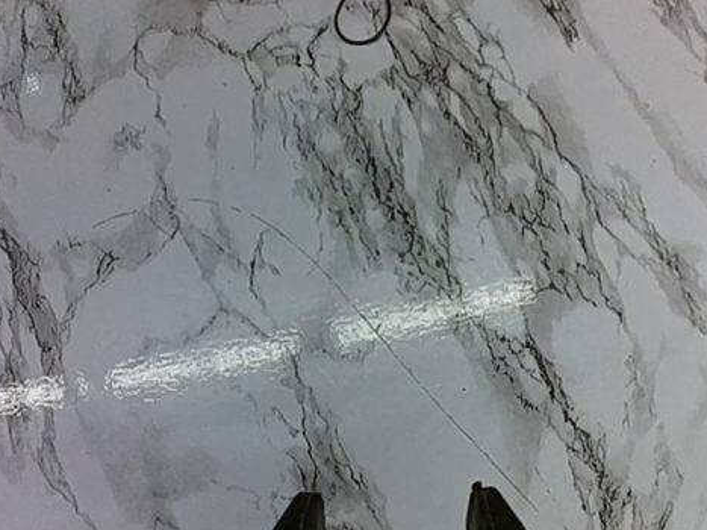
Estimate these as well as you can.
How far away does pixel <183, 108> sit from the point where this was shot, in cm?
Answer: Looks like 23.3 cm.
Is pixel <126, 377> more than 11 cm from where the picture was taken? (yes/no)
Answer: yes
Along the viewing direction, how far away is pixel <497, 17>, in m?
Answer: 0.253 m.
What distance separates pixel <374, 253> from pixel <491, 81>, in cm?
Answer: Estimated: 10.8 cm.
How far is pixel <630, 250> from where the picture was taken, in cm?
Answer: That's 23.7 cm.
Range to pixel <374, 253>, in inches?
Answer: Approximately 9.0 in.
